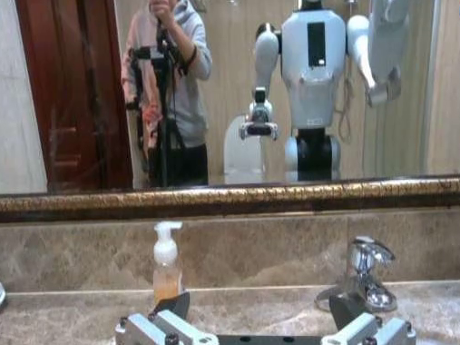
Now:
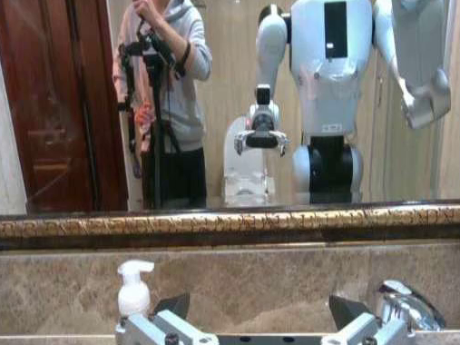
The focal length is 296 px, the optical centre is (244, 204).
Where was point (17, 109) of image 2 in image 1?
[41, 108]
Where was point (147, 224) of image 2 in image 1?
[172, 198]
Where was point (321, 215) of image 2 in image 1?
[309, 189]
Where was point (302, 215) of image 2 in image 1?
[294, 189]
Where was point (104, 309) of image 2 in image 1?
[135, 269]
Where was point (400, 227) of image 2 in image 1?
[371, 198]
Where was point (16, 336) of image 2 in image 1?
[63, 292]
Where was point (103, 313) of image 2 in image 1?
[134, 272]
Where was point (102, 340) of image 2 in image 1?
[133, 293]
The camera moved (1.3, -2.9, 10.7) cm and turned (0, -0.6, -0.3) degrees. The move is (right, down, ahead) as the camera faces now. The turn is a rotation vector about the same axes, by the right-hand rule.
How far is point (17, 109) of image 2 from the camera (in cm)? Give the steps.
Same point in image 1: (41, 108)
Lens distortion: small, but non-square pixels can throw off triangulation
Depth by eye ≈ 89.0 cm
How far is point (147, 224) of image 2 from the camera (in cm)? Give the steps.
Same point in image 1: (172, 198)
Lens distortion: small
Corrected for the turn = (172, 198) rotated by (0, 0.6, 0.3) degrees = (175, 198)
Disparity in x = 175 − 147 = 28 px
Pixels from centre = 175 − 244 = -69 px
Depth = (focal length × move right − pixels from centre × move ahead) / disparity = (296 × 1.3 − (-69) × 10.7) / 28 = (384.8 − (-738.3)) / 28 = 1123.1 / 28 = 40.1 cm
